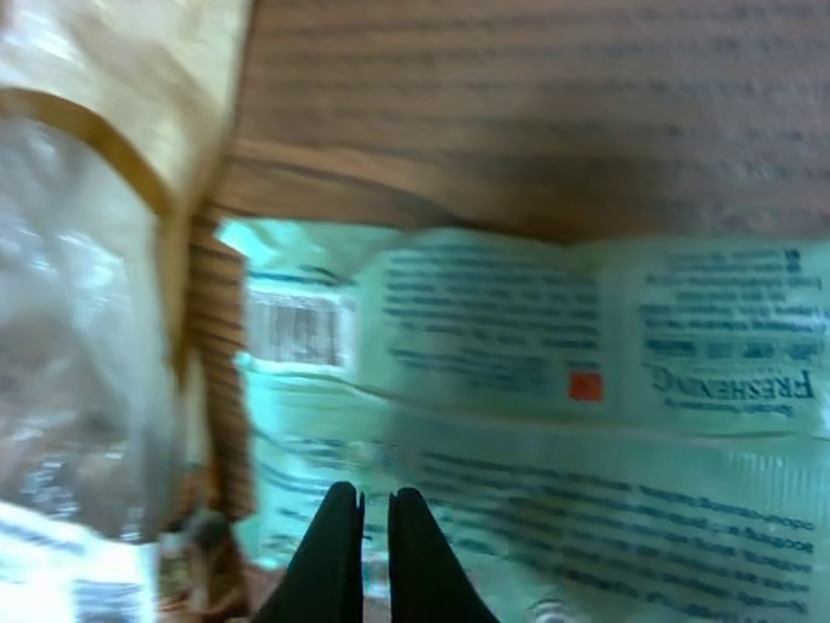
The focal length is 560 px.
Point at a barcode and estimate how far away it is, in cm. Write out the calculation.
Position in the image: (300, 329)
Edge pixels: (296, 367), (302, 295)
Apparent span = √((302 − 296)² + (367 − 295)²) = 72 px
Real span ≈ 1.7 cm
Depth = focal length × real span ÷ apparent span = 560 × 1.7 ÷ 72 = 13.2 cm
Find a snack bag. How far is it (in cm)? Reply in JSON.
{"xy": [38, 109], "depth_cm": 10.7}
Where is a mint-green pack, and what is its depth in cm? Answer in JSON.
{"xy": [630, 398], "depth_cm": 10.9}
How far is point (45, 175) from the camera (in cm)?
10.9
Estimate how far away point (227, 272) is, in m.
0.14
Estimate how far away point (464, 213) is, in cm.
11.8
